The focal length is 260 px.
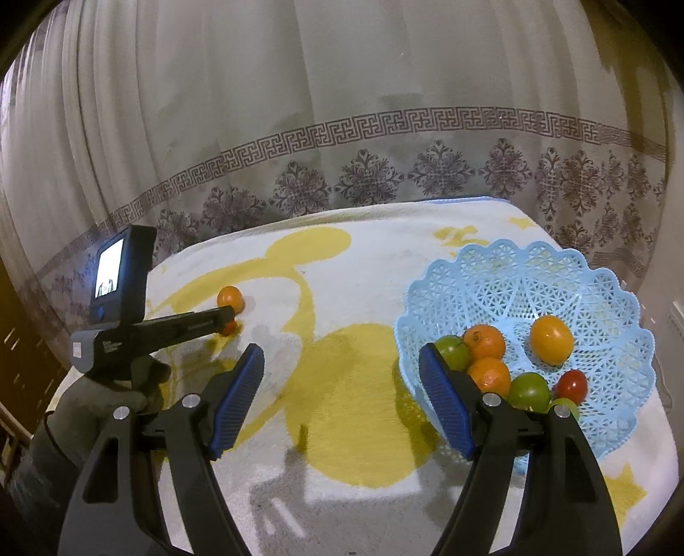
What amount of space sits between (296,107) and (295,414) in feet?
1.680

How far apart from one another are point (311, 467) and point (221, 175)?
59.1 cm

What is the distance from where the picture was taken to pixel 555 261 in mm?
192

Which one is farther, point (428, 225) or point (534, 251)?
point (428, 225)

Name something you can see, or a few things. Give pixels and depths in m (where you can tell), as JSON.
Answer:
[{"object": "light blue lace basket", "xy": [599, 294]}, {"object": "red tomato", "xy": [571, 386]}, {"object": "orange", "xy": [229, 297], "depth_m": 0.318}]

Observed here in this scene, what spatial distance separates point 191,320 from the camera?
0.624 feet

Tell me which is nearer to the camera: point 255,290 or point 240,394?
point 240,394

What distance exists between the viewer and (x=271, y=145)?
19.00 inches

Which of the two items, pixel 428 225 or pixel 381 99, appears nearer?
pixel 428 225

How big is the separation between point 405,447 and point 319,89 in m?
0.550

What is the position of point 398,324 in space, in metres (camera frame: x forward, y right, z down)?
(0.172, 0.040, 0.030)

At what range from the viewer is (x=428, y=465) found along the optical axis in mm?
136

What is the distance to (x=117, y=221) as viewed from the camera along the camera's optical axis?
500 millimetres

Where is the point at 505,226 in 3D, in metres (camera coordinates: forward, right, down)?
(0.330, 0.247, -0.081)

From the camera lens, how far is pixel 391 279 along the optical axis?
0.306m

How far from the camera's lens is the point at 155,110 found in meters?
0.401

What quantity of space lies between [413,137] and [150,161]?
0.613 m

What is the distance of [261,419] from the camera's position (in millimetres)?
197
